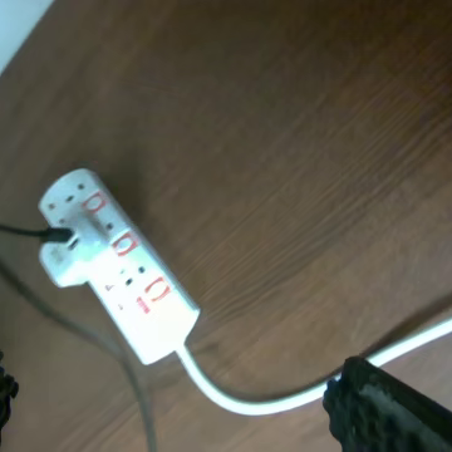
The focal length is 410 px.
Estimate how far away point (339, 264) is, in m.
0.33
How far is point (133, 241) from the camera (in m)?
0.39
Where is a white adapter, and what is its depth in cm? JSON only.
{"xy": [107, 258], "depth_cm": 38.8}
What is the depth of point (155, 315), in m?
0.37
